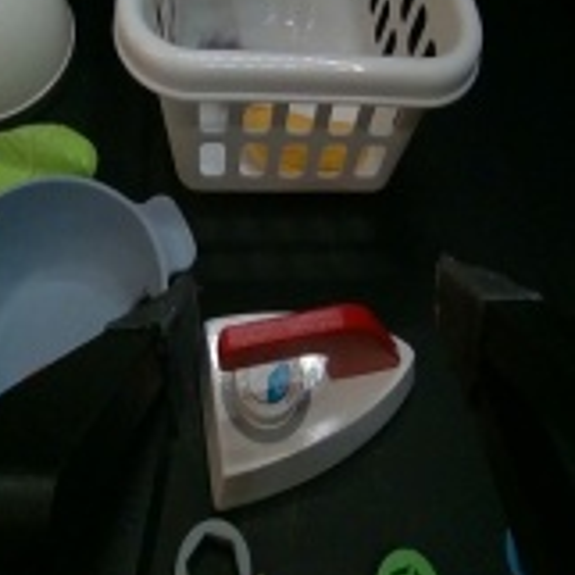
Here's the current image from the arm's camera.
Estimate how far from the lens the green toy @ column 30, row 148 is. The distance between the lens and the green toy @ column 30, row 148 is 33.3cm.
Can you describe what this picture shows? A gripper's dark jaws are around a toy iron on a black surface, with a plastic basket, a blue-grey bowl-like container and a few other colourful items nearby.
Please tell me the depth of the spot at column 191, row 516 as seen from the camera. The distance from the camera to the spot at column 191, row 516 comes out to 28.4cm.
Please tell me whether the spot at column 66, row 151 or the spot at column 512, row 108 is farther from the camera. Checking the spot at column 66, row 151 against the spot at column 512, row 108, the farther from the camera turns out to be the spot at column 512, row 108.
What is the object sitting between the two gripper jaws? It's a toy iron with a white base and a red handle.
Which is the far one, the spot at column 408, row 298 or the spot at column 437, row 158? Depth comparison of the spot at column 408, row 298 and the spot at column 437, row 158: the farther is the spot at column 437, row 158.
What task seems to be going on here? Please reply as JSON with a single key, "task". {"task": "possibly picking up the toy iron with the gripper"}
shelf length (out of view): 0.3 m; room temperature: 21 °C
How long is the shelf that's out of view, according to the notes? 0.3 m
